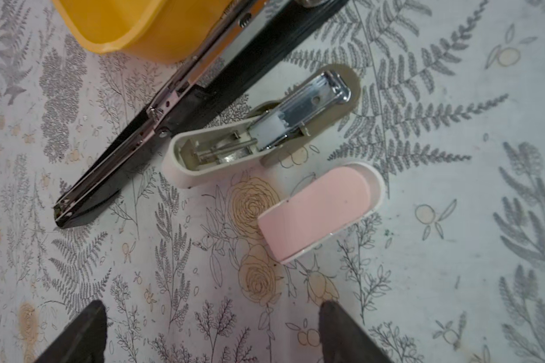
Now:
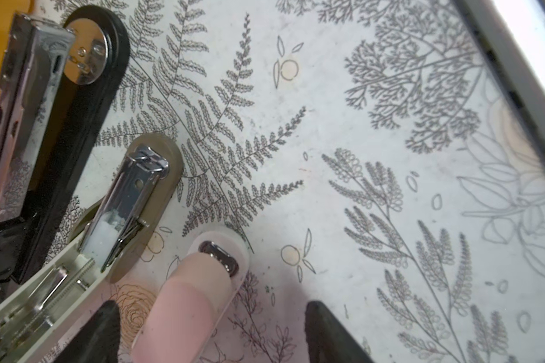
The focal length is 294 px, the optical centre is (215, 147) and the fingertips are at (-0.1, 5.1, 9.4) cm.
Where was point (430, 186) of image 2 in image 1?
out of view
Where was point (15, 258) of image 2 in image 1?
[184, 118]
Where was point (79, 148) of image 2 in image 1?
[273, 55]
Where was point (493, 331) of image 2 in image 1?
out of view
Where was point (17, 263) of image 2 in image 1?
[183, 123]
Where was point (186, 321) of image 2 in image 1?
[337, 204]
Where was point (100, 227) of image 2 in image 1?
[272, 118]
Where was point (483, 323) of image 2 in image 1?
out of view
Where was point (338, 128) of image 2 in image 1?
[535, 124]
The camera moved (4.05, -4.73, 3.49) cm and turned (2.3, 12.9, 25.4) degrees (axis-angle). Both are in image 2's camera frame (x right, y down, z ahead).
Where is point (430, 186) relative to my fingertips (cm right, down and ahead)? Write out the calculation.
In image 1: out of view, so can't triangulate
Depth ~ 10.9 cm
Right of the camera = (x - centre x) * depth / focal length = (430 - 215) * 10.9 / 294 = 8.0 cm
Down from the camera = (y - centre y) * depth / focal length = (186 - 147) * 10.9 / 294 = 1.4 cm
From the fingertips = (right, down, depth) - fingertips = (8.0, 1.4, 10.9) - (-0.1, 5.1, 9.4) = (8.1, -3.7, 1.5) cm
Is that point where the fingertips would close? no
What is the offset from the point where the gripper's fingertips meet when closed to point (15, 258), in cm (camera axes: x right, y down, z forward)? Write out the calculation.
In image 1: (184, 118)
Lens distortion: small, but non-square pixels can throw off triangulation
Depth ~ 16.2 cm
Right of the camera ~ -11.0 cm
Down from the camera ~ 5.7 cm
From the fingertips = (right, down, depth) - fingertips = (-11.0, 5.7, 16.2) - (-0.1, 5.1, 9.4) = (-10.9, 0.6, 6.8) cm
Is that point where the fingertips would close? no
